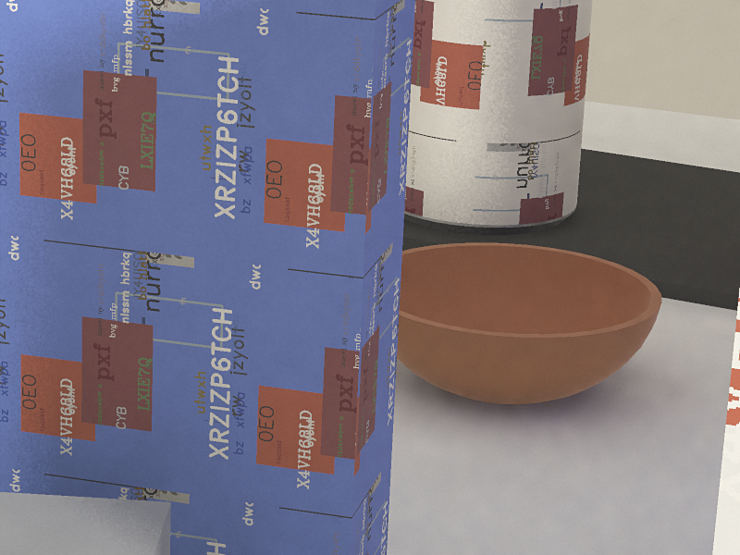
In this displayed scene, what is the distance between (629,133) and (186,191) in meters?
0.550

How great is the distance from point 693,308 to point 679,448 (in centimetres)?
12.9

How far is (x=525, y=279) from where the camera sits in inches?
27.24

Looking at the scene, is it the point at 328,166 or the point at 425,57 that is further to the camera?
the point at 425,57

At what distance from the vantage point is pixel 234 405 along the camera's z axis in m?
0.458

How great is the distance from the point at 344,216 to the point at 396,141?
2.8cm

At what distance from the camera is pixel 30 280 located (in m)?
0.461

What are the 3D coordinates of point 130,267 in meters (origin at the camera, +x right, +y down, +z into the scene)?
(-0.050, -0.002, 0.455)

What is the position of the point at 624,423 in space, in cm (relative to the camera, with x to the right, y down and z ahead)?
(7.4, 4.3, 63.2)

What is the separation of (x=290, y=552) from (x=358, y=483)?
2.1 centimetres

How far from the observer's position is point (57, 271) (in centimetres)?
45.9

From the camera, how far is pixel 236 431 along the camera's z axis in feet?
1.509

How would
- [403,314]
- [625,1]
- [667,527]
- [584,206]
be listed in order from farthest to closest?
[625,1], [584,206], [403,314], [667,527]

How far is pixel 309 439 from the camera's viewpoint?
45.6cm

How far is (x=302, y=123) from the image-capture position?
0.436m

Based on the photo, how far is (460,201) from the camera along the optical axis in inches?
30.82

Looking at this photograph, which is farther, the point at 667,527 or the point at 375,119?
the point at 667,527
